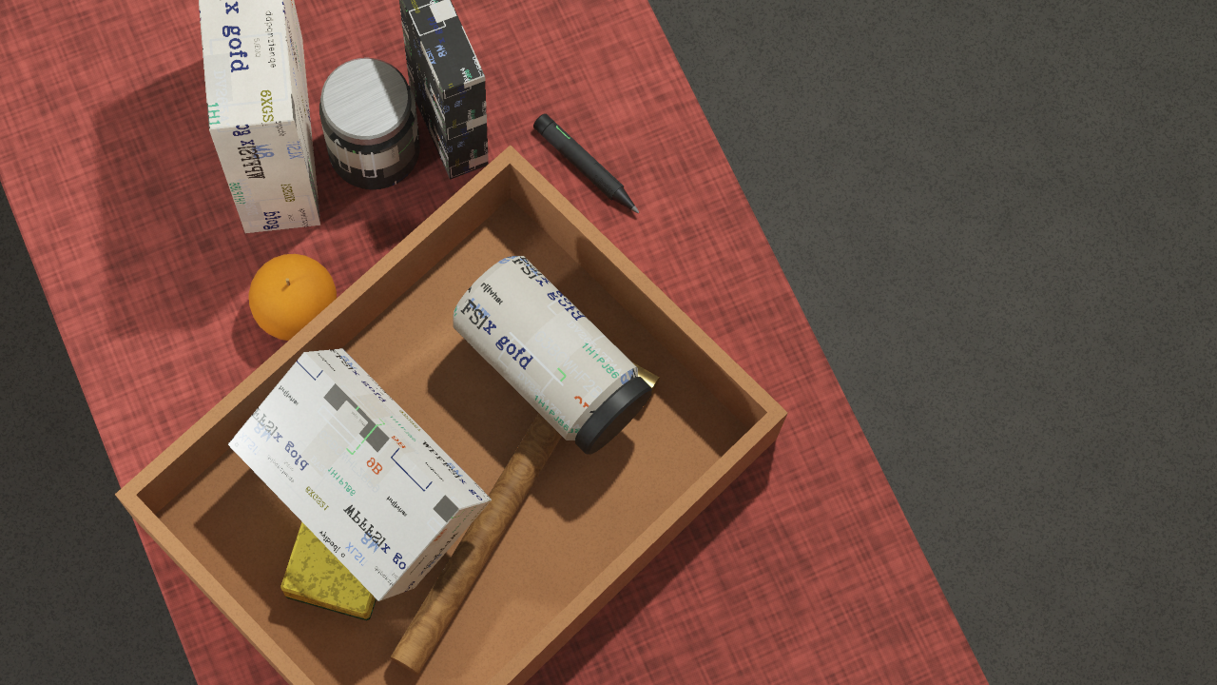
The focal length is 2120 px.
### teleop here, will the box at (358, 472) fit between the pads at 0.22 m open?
yes

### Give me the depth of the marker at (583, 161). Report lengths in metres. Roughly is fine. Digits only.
1.7

